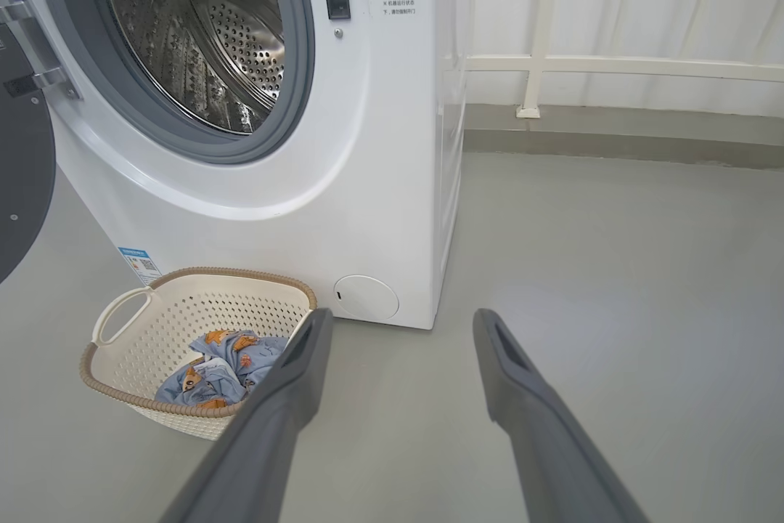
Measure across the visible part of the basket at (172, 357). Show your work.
Physical span ~ 22.3 cm
Opposite edges: (134, 409), (239, 269)
Apparent span = sqrt((239 - 134)**2 + (409 - 269)**2) = 175 px
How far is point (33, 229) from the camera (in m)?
0.426
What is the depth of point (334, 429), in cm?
47.4
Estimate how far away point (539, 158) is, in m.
1.008
